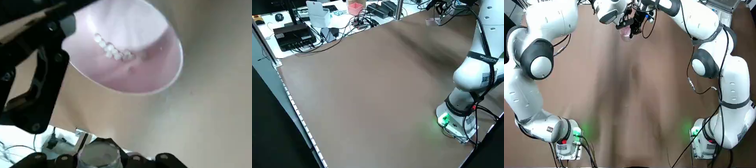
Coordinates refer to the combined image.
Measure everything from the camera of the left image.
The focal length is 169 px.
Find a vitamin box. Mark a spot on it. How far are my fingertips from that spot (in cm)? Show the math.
Where the fingertips would meet: pixel (105, 143), depth ≈ 15.6 cm
Vitamin box: pixel (99, 154), depth ≈ 10.8 cm
Forward = object depth − fingertip depth = 10.8 − 15.6 = -4.8 cm
Right of the fingertips ≈ -0.1 cm
Down from the fingertips ≈ -0.8 cm
Distance = √(forward² + right² + down²) = √((-4.8)² + (-0.1)² + (-0.8)²) = 4.9 cm
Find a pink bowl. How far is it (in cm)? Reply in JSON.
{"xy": [126, 48], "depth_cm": 21.3}
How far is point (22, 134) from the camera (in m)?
0.683
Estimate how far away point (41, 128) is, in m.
0.121
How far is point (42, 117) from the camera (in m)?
0.120
